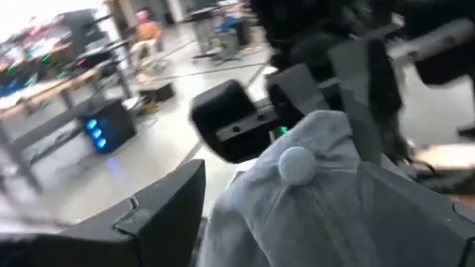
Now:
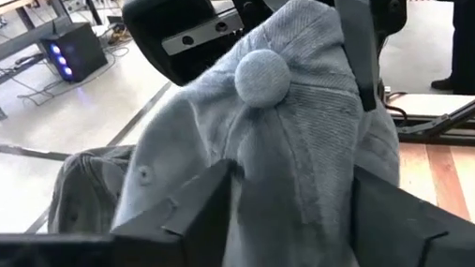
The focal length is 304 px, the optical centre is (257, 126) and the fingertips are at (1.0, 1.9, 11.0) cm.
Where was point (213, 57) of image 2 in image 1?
[256, 143]
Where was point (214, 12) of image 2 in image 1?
[255, 108]
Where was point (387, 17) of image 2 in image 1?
[385, 103]
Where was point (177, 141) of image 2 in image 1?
[235, 218]
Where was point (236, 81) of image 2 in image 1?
[279, 168]
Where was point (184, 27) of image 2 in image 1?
[233, 120]
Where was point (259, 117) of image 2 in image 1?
[297, 192]
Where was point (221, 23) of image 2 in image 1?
[261, 116]
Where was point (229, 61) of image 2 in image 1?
[272, 154]
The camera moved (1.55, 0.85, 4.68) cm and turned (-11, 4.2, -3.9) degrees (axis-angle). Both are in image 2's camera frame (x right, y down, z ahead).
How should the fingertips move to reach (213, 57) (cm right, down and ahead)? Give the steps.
In image 1: (256, 143)
Lens distortion: small
With the camera's turn undone = (256, 143) rotated by (11, -4.2, 3.9) degrees = (234, 83)
Parallax in y = 83 − 57 = 26 px
Pixels from centre = 83 − 126 = -43 px
Depth = (focal length × move down − pixels from centre × move ahead) / parallax = (304 × 0.85 − (-43) × 4.68) / 26 = (258.4 − (-201.24)) / 26 = 459.64 / 26 = 17.7 cm
Right of the camera = (x − centre x) × depth / focal length = (213 − 257) × 17.7 / 304 = -2.6 cm
Down from the camera = (y − centre y) × depth / focal length = (57 − 126) × 17.7 / 304 = -4.0 cm
Offset = (right, down, depth) − fingertips = (-2.6, -4.0, 17.7) − (1.0, 1.9, 11.0) = (-3.6, -5.9, 6.7) cm
Would closing now pinch that exact spot? no
